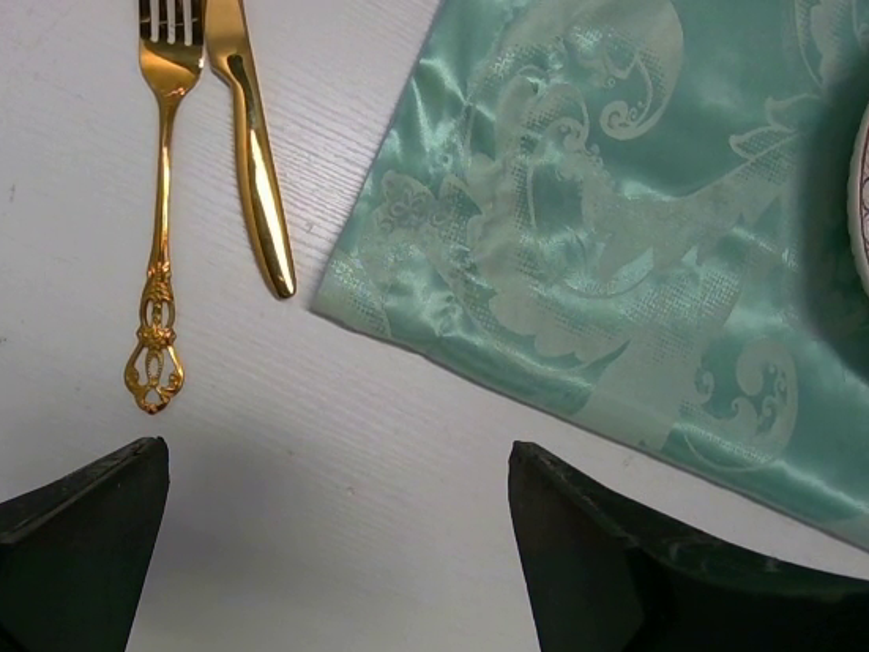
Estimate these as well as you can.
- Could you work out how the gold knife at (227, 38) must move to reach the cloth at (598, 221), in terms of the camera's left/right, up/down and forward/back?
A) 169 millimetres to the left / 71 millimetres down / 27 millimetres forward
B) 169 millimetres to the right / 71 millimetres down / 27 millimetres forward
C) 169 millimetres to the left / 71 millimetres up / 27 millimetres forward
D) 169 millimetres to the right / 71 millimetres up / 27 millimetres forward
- B)
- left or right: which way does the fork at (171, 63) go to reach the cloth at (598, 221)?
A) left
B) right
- B)
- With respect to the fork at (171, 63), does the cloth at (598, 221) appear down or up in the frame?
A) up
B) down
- B)
